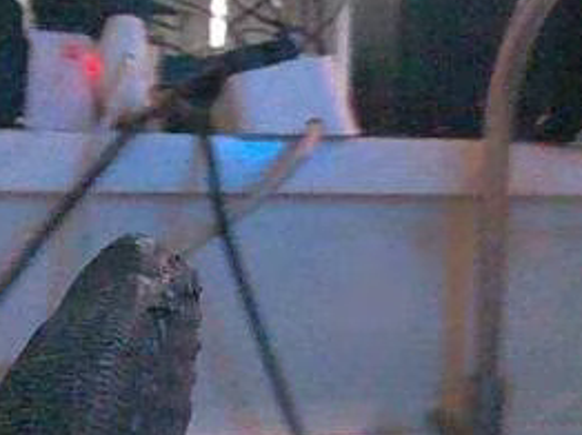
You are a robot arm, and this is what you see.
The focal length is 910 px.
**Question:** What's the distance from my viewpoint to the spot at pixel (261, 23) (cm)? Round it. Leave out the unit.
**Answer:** 53

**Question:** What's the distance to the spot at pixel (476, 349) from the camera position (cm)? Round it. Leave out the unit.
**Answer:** 52

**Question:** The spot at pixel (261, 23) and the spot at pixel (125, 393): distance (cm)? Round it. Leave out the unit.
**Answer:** 48

